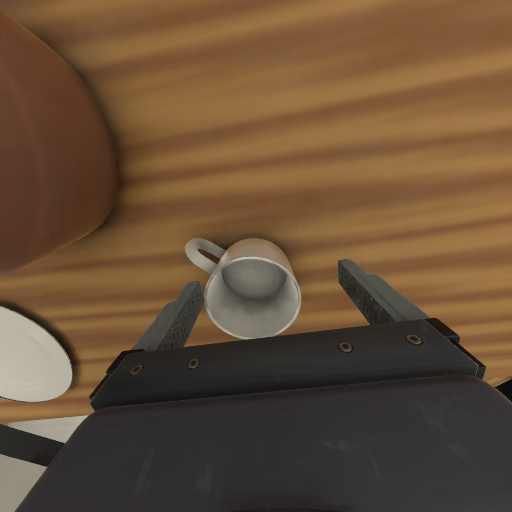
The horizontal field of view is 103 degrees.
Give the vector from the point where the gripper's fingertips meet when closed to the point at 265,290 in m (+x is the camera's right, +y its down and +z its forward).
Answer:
(0.002, 0.023, 0.090)

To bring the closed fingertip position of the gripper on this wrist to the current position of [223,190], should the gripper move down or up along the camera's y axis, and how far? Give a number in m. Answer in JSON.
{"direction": "up", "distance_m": 0.091}

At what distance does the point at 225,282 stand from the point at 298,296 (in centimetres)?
10.2

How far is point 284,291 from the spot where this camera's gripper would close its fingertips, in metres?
0.083

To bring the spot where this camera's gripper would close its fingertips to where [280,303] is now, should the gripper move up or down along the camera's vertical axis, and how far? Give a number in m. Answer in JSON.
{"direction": "down", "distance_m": 0.034}

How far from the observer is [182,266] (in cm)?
24.9

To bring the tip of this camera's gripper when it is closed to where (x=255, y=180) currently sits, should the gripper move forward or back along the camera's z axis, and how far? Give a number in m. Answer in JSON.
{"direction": "forward", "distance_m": 0.049}

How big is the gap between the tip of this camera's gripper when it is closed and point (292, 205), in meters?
0.100

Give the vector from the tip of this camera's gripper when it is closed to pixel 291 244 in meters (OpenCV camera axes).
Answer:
(0.032, -0.034, 0.074)

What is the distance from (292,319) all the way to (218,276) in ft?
0.309

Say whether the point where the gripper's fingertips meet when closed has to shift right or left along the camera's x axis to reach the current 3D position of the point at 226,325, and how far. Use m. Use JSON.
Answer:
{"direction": "left", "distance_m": 0.040}

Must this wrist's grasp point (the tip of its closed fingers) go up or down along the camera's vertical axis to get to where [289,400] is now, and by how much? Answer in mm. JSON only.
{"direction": "down", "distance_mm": 16}

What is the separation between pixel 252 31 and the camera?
6.66 inches

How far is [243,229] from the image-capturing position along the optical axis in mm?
231

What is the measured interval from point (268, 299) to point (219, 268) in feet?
0.339

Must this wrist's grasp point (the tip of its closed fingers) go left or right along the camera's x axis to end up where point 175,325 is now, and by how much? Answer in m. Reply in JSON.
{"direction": "left", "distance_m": 0.057}

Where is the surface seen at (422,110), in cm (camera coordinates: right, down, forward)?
(15.5, -13.5, 18.6)

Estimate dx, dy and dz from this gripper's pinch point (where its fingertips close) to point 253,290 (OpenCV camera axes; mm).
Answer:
(-13, 23, 90)

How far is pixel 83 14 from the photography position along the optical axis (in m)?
0.168

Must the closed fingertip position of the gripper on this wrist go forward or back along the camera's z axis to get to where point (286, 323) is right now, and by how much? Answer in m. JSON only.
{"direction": "forward", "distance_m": 0.034}
